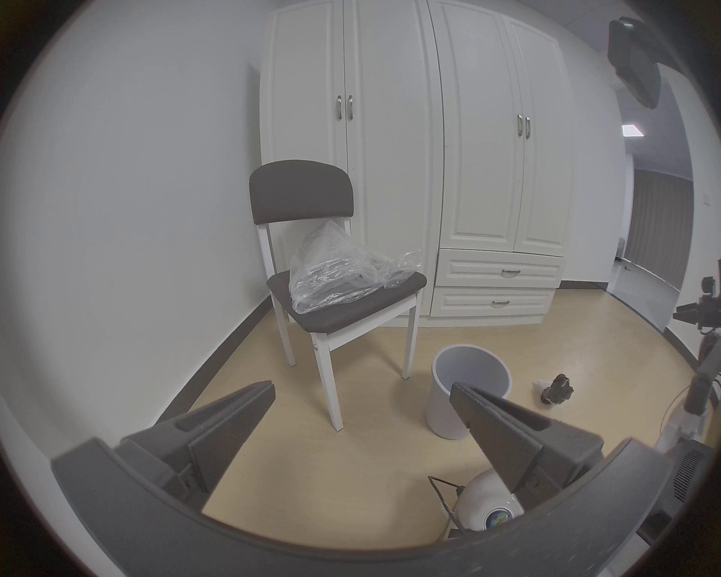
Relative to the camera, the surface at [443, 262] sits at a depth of 85.0 cm.
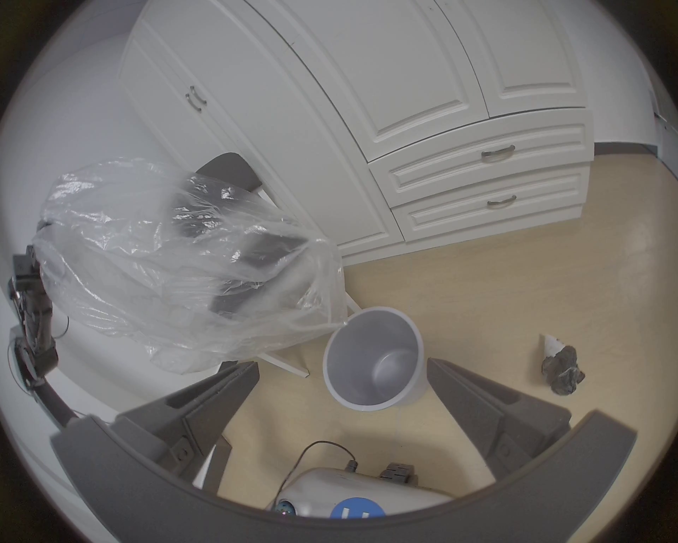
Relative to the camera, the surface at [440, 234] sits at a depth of 68.2 cm.
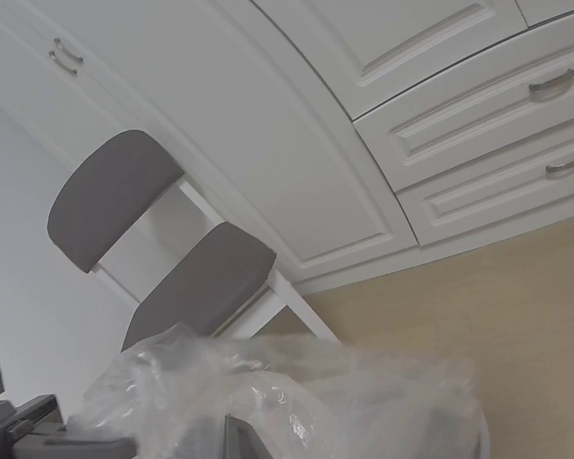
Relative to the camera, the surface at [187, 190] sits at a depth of 67.5 cm.
